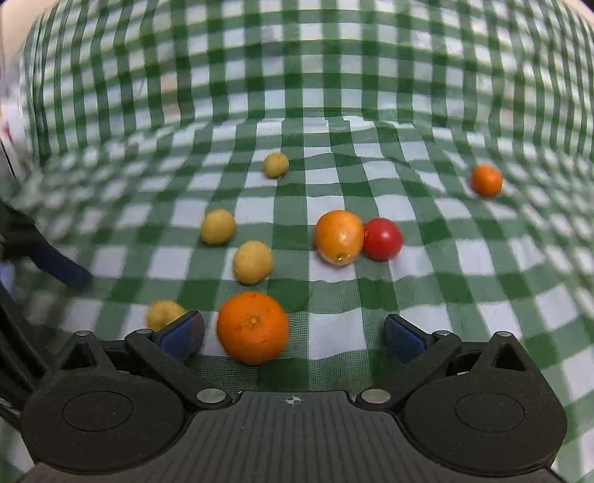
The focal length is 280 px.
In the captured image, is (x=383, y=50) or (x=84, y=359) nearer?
(x=84, y=359)

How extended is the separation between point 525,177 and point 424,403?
39.9 centimetres

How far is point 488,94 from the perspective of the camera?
351 mm

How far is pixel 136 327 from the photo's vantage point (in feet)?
0.488

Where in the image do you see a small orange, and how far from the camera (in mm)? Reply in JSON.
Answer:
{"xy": [486, 180], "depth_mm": 240}

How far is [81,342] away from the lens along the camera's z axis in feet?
0.226

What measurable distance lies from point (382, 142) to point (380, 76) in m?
0.151

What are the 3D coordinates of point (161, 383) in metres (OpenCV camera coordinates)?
(-0.037, 0.038, 0.062)

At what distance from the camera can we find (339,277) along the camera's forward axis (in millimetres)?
180

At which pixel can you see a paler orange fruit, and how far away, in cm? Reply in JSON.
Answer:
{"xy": [339, 236], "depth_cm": 18.2}

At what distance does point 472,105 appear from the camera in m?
0.367

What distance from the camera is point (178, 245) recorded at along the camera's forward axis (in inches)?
8.05

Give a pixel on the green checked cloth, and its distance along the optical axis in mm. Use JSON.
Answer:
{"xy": [334, 290], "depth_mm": 172}

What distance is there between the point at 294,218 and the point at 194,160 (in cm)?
17.4

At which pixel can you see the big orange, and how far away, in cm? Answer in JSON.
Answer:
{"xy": [252, 328], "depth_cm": 12.5}

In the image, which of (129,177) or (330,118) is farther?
(330,118)

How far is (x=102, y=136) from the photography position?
0.419 meters

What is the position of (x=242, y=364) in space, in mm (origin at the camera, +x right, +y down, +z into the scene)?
(-29, 65, 135)

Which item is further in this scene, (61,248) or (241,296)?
(61,248)

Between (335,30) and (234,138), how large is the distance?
23.7 centimetres

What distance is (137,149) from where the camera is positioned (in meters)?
0.358

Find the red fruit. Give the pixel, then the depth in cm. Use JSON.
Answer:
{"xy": [382, 238], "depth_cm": 18.5}
